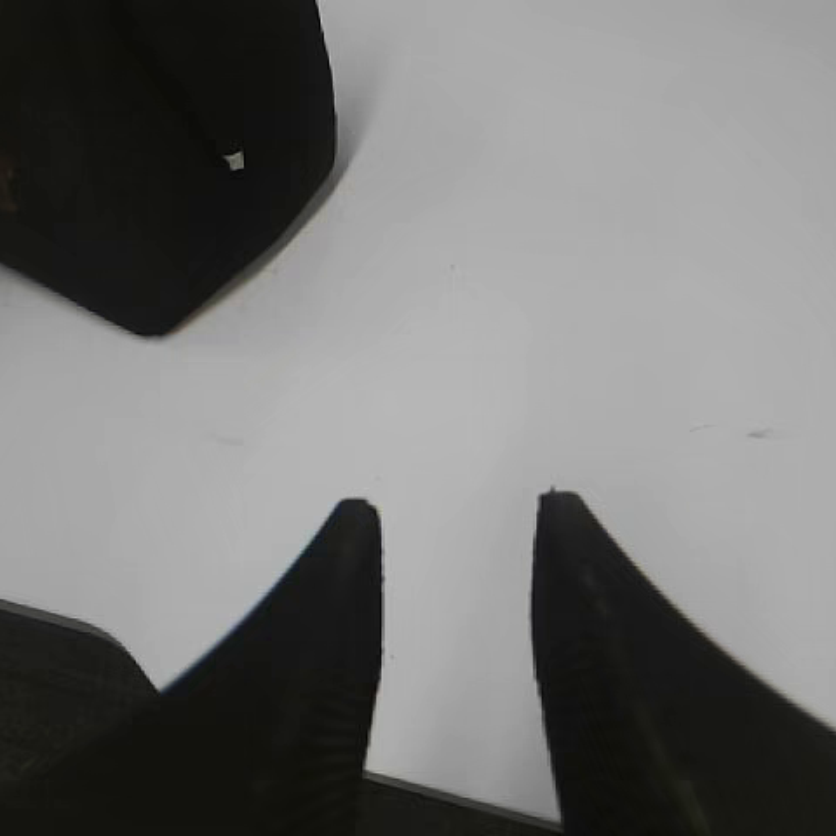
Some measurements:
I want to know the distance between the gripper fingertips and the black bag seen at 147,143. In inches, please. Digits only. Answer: 11.4
